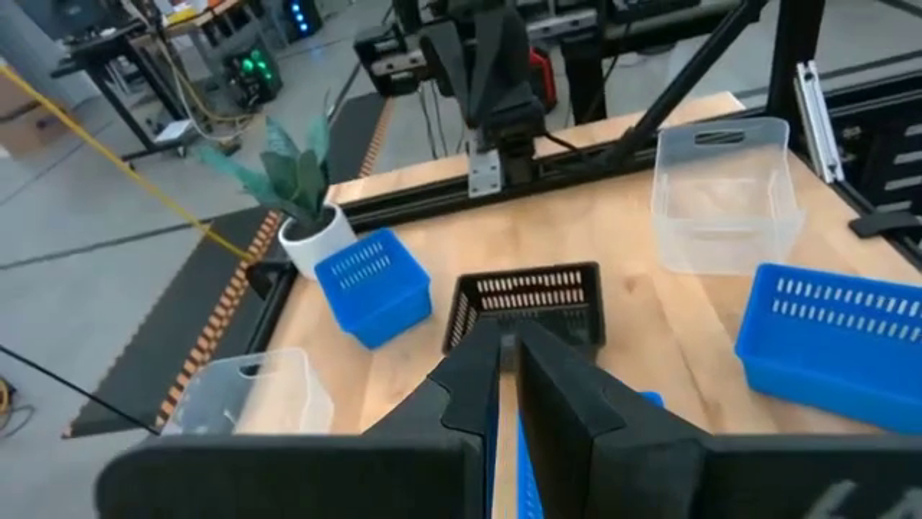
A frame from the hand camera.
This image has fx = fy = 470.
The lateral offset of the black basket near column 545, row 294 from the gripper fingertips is 7.7 cm to the right.
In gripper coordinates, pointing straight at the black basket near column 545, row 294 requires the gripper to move down.
